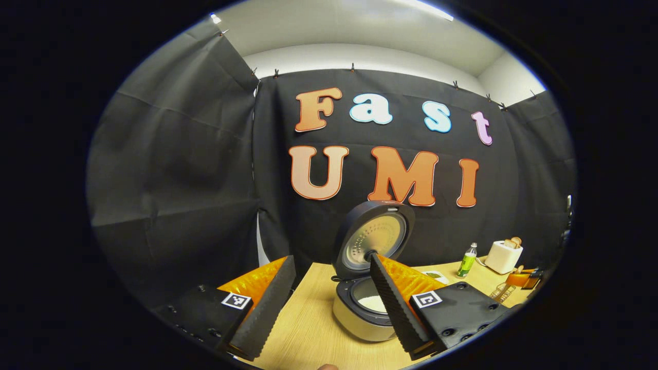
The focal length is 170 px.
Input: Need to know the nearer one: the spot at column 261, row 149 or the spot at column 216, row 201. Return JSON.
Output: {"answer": "spot at column 216, row 201"}
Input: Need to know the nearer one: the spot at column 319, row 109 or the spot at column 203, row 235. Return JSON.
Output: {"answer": "spot at column 203, row 235"}
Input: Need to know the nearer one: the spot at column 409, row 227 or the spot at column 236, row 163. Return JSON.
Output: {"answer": "spot at column 409, row 227"}
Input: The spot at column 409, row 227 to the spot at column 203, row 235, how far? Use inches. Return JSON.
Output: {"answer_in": 28.3}
